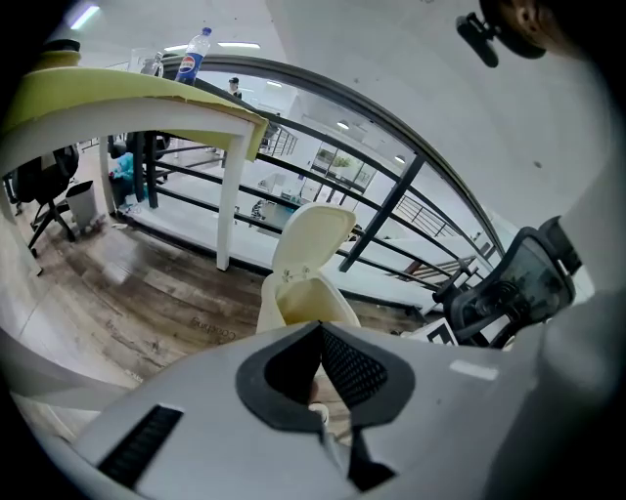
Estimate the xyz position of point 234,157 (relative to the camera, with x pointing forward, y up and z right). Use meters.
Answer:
(0.434, 0.323, -0.283)

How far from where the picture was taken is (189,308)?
52.6cm

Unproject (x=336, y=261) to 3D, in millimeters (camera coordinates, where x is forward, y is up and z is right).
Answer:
(1088, -91, 166)

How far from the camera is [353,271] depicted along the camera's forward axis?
107.4 cm

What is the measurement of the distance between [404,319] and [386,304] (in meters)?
0.229

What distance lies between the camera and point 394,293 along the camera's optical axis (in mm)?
1090

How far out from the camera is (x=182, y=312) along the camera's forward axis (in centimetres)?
49.4

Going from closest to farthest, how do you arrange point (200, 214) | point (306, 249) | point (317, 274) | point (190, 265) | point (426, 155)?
point (306, 249)
point (317, 274)
point (426, 155)
point (190, 265)
point (200, 214)

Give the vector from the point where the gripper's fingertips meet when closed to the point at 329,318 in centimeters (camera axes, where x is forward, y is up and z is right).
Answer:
(35.2, -17.9, 4.0)

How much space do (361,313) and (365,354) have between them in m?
0.991

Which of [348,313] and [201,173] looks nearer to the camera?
[348,313]

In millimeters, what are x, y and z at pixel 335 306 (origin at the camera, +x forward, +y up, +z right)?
(429, -174, 65)

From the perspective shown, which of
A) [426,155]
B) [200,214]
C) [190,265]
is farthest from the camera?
[200,214]

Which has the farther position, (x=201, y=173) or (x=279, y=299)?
(x=201, y=173)

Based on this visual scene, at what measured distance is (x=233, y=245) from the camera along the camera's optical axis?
806 mm

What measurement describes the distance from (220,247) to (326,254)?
0.551 meters

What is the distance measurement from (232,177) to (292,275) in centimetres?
42.8

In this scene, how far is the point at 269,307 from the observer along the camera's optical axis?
0.329 meters

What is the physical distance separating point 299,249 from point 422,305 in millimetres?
1373

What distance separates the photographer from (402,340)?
0.229ft

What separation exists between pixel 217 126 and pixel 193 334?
73.2 cm

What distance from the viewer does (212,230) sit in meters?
0.813

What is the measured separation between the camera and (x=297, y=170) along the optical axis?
2.097 feet

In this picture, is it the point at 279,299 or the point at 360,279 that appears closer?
the point at 279,299

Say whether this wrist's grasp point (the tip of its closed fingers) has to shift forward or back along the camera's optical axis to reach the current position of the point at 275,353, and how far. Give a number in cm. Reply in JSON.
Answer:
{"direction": "back", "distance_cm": 4.5}

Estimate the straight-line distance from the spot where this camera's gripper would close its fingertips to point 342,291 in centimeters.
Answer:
86.6

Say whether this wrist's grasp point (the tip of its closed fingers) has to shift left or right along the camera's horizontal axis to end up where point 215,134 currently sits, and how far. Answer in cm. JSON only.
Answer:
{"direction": "left", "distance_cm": 36.8}
